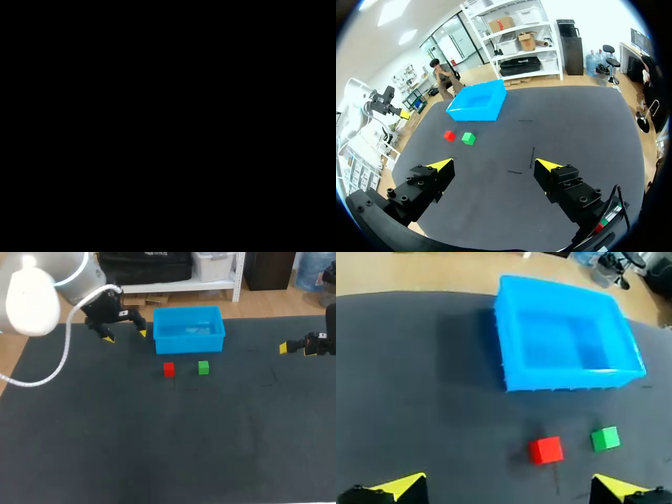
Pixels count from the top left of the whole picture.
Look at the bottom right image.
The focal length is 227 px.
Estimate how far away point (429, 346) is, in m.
0.31
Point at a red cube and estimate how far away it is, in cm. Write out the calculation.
Pixel: (547, 450)
Edges: (542, 437), (548, 463)
Size in the image = sqrt((548 - 542)^2 + (463 - 437)^2) = 27 px
Actual size: about 3.3 cm
Distance from the camera = focal length * actual size / size in the image = 227 * 3.3 / 27 = 27.7 cm
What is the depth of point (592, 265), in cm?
179.7
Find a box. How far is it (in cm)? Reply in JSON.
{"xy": [569, 373], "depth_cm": 26.9}
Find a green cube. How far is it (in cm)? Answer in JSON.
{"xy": [605, 439], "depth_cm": 29.8}
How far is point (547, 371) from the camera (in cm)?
25.9
